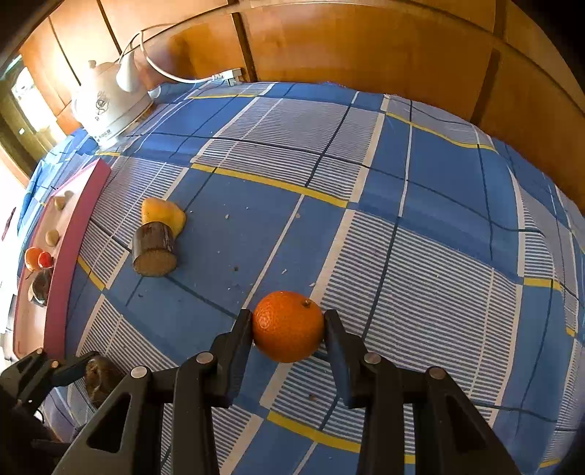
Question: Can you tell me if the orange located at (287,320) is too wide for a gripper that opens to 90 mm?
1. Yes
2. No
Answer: 2. No

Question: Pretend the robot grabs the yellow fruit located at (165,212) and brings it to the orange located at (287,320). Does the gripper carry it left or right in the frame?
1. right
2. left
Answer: 1. right

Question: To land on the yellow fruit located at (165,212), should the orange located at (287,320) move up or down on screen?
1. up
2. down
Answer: 1. up

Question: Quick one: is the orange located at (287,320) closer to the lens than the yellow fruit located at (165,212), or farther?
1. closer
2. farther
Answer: 1. closer

